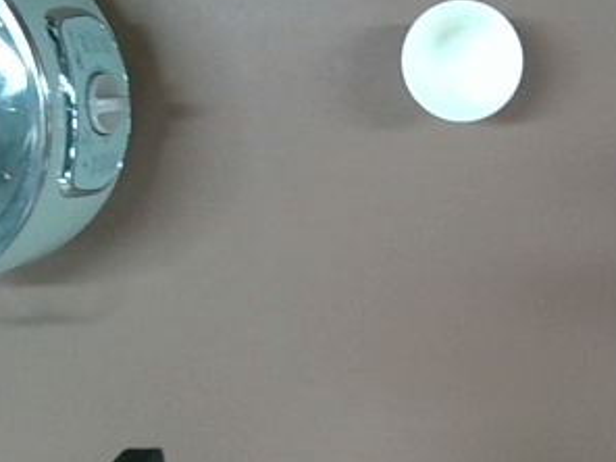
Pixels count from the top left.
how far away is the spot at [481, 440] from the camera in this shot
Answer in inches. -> around 25.0 in
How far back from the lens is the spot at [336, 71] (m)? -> around 0.599 m
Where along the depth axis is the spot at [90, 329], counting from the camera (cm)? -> around 67.7 cm
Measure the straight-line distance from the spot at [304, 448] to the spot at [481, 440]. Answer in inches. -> around 5.6 in
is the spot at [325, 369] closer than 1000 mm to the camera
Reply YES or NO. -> YES
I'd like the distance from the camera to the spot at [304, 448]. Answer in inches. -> around 26.2 in
